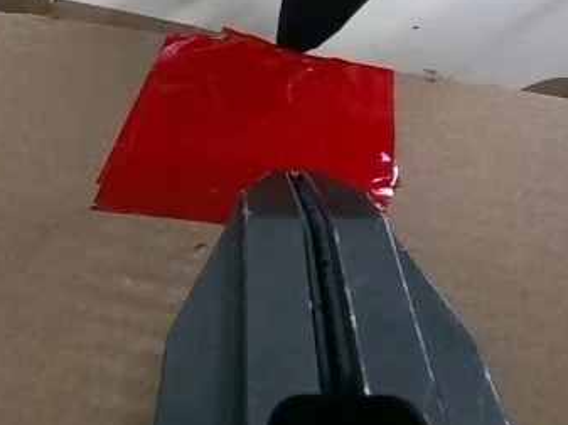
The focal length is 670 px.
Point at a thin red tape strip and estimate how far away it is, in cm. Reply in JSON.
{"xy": [231, 110], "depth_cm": 12.3}
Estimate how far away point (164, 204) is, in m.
0.109
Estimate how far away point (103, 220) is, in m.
0.107
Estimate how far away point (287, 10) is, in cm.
18.5
